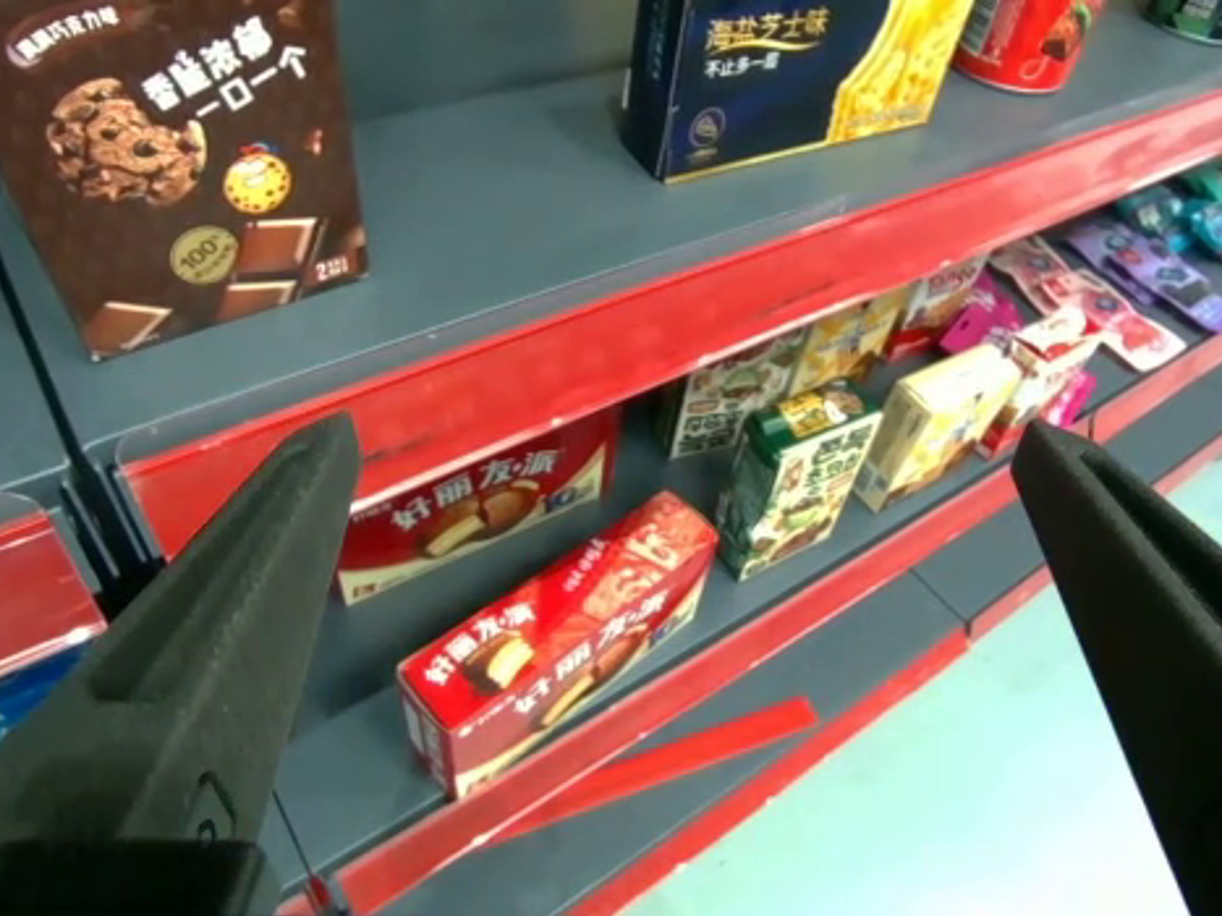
the brown box at <155, 105> observed depth (cm): 23
approx. length of the red-and-white box at <516, 668> (cm): 27
spatial distance the maroon can at <1011, 53> to the brown box at <155, 105> (cm): 40
